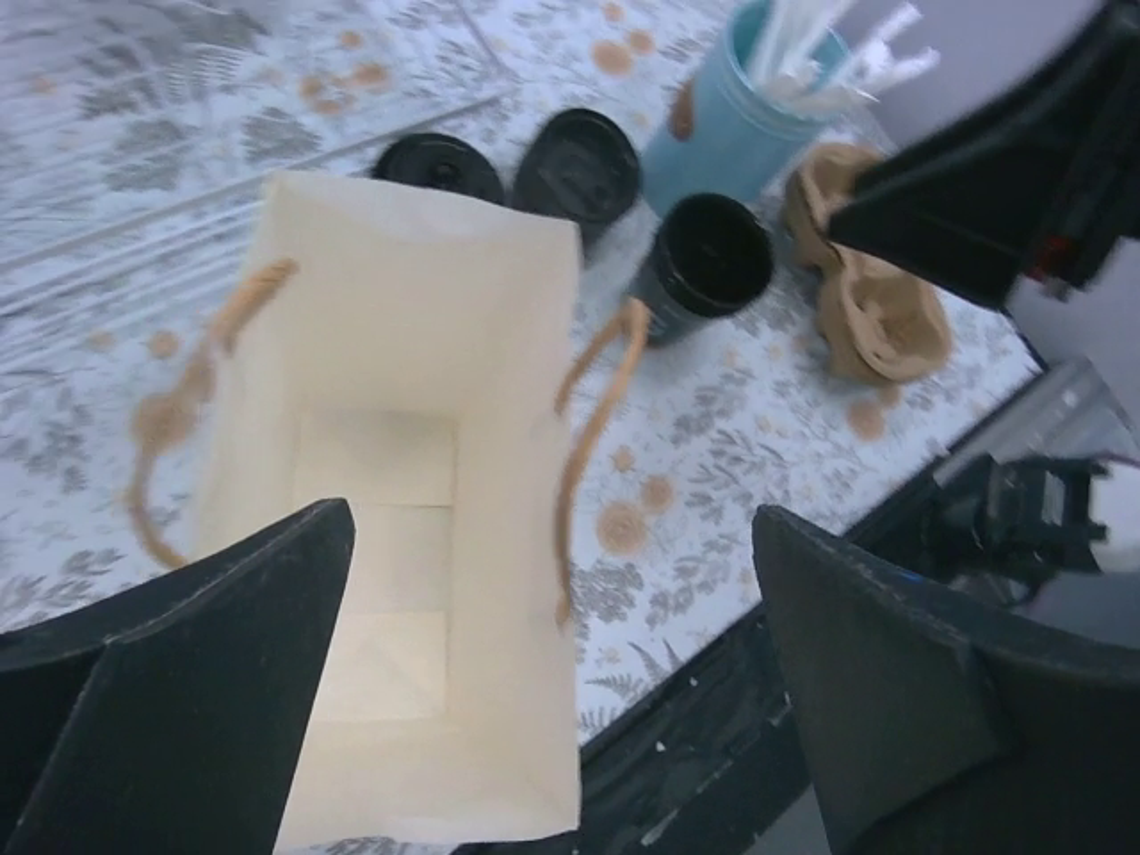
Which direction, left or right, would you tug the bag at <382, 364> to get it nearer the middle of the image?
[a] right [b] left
a

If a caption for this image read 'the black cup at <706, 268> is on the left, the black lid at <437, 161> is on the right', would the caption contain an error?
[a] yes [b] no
a

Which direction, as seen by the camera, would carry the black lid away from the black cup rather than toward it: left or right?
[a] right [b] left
b

